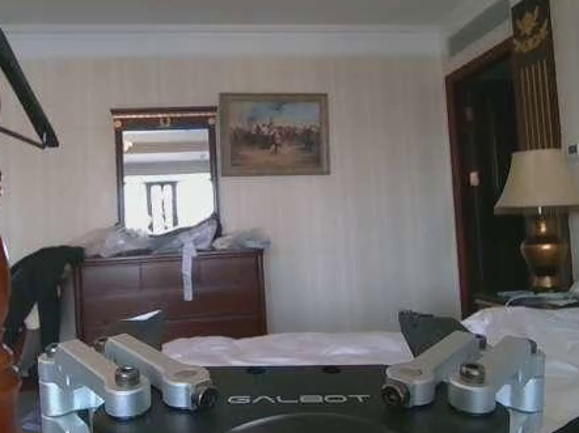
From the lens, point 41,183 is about 348 centimetres away.
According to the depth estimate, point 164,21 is 359 centimetres from the camera.
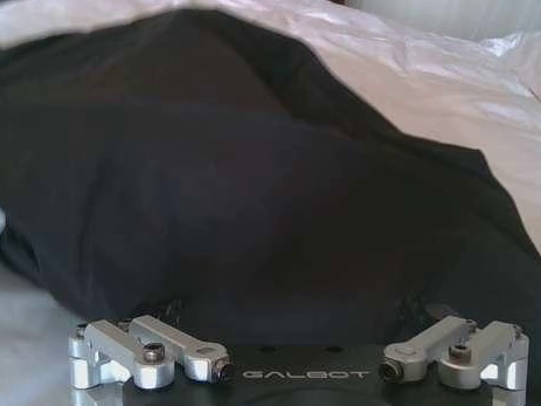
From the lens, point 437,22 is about 324 centimetres away.
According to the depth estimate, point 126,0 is 101 centimetres from the camera.
